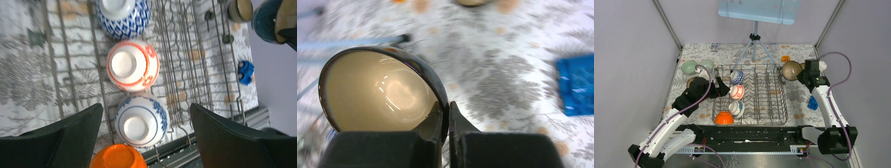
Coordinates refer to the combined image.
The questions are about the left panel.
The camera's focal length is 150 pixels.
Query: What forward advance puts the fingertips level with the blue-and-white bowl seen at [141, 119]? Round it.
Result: About 2 in
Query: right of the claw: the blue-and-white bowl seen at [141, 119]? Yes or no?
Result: No
